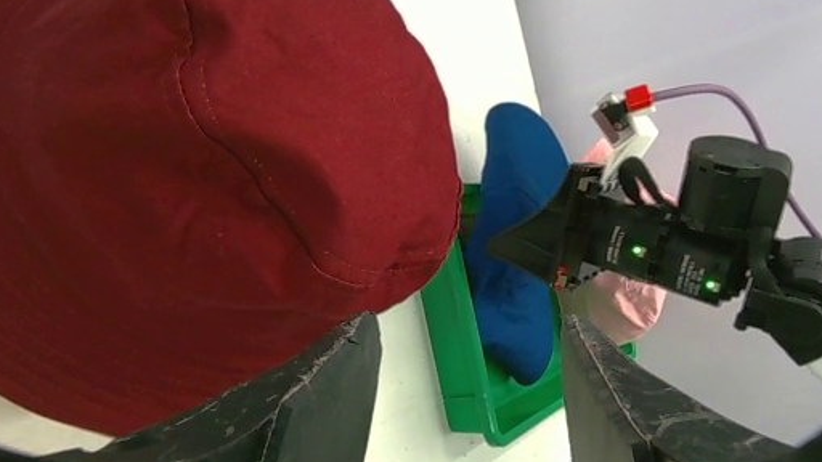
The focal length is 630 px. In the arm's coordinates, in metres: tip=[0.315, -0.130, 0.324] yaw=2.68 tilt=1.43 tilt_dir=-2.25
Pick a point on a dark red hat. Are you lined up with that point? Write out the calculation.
Dark red hat: at (222, 156)
Spot straight below the gripper: (92, 408)
Gap right in the picture ~ -0.027 m, ignoring height (the point only appears right of the landing spot because of the viewpoint)
Gap up in the picture ~ 0.063 m
Picture right, in the arm's axes = (cos(yaw), sin(yaw)) = (cos(2.68), sin(2.68)) = (-0.895, 0.445)
Picture up, in the arm's axes = (-sin(yaw), cos(yaw)) = (-0.445, -0.895)
Move = gap right * picture right + gap up * picture up = -0.027 * (-0.895, 0.445) + 0.063 * (-0.445, -0.895) = (-0.004, -0.068) m
New position = tip + move = (0.315, -0.130) + (-0.004, -0.068) = (0.311, -0.198) m
Distance to move = sqrt((-0.004)**2 + (-0.068)**2) = 0.068 m
Lined up (within 0.02 m)? 0.068 >= 0.02, so no
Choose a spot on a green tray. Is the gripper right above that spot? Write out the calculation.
Green tray: at (487, 403)
Spot straight below the gripper: (92, 408)
Gap right in the picture ~ 0.357 m
Gap up in the picture ~ 0.071 m
Picture right, in the arm's axes = (cos(yaw), sin(yaw)) = (cos(2.68), sin(2.68)) = (-0.895, 0.445)
Picture up, in the arm's axes = (-sin(yaw), cos(yaw)) = (-0.445, -0.895)
Move = gap right * picture right + gap up * picture up = 0.357 * (-0.895, 0.445) + 0.071 * (-0.445, -0.895) = (-0.351, 0.095) m
New position = tip + move = (0.315, -0.130) + (-0.351, 0.095) = (-0.036, -0.035) m
Distance to move = sqrt((-0.351)**2 + 0.095**2) = 0.364 m
Lined up (within 0.02 m)? 0.364 >= 0.02, so no
